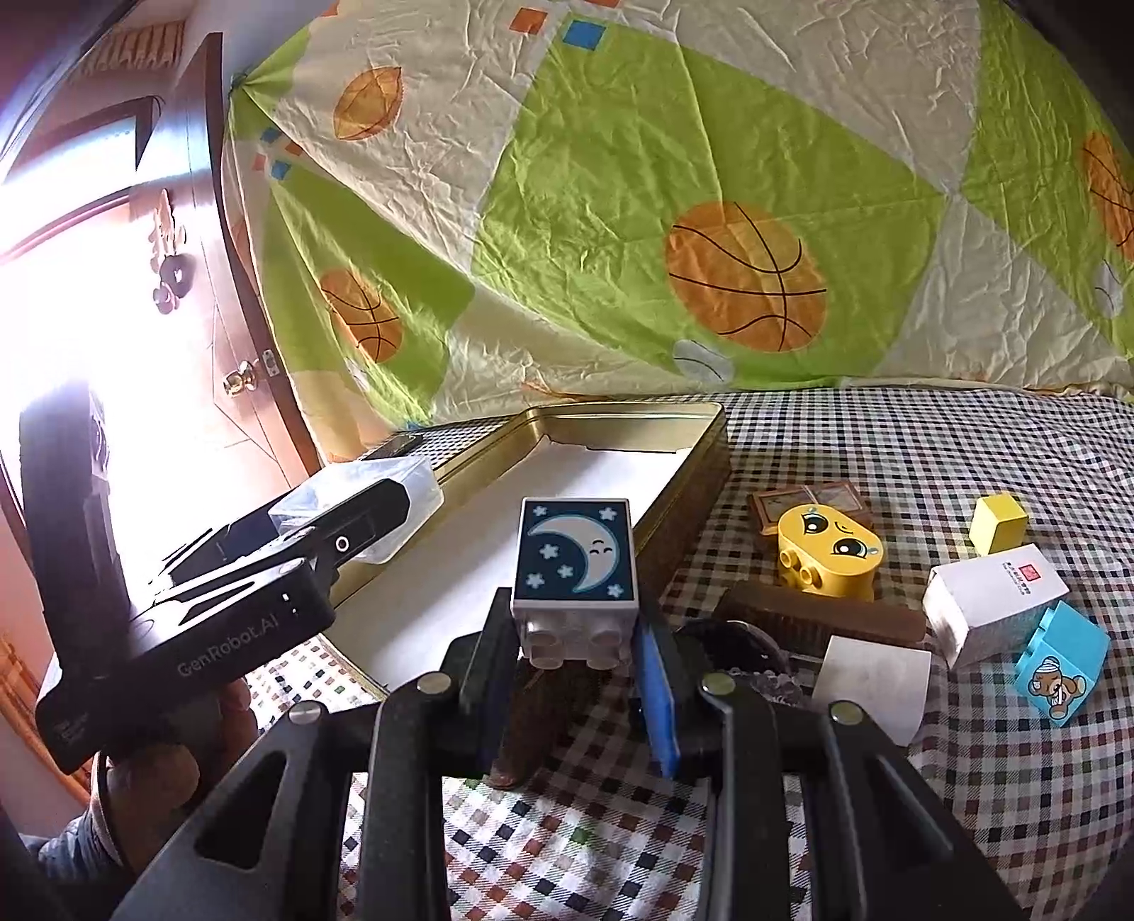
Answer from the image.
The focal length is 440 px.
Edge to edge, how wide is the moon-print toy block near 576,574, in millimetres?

30 millimetres.

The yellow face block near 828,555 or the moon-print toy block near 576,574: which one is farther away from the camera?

The yellow face block.

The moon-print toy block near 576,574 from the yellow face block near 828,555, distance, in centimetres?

13.5 centimetres.

